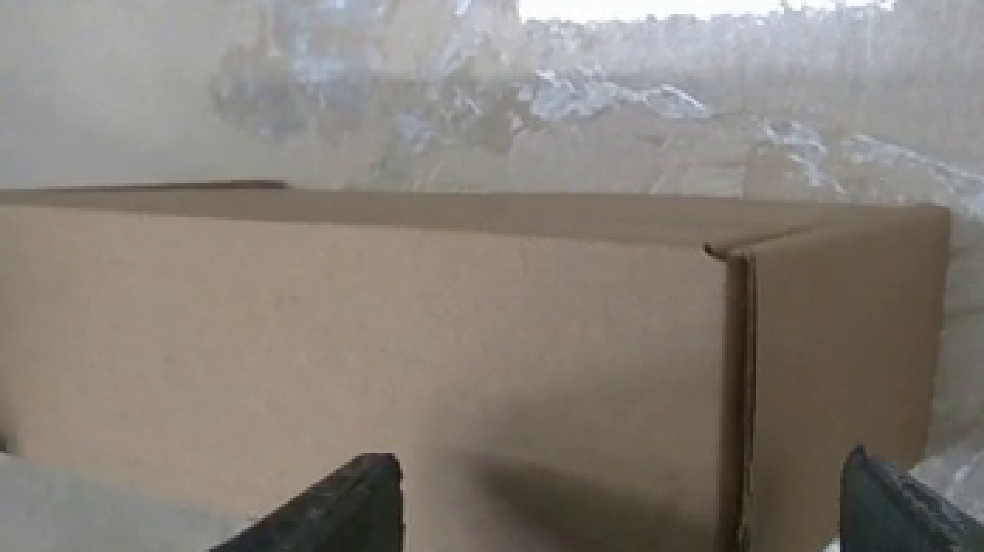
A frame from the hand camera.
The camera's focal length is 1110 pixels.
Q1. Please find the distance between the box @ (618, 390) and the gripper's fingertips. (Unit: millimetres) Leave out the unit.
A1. 16

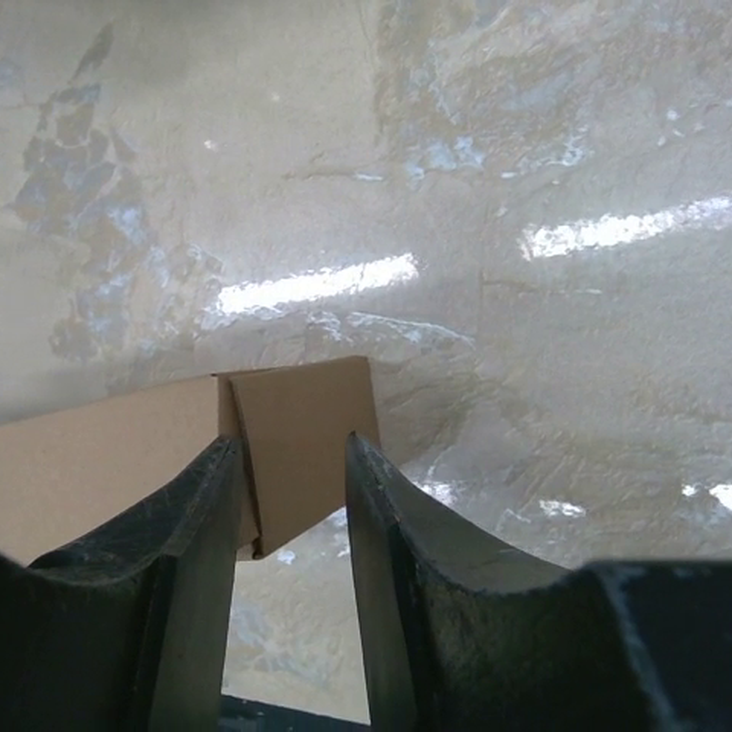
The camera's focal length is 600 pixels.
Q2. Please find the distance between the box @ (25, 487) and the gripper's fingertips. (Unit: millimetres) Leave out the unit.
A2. 106

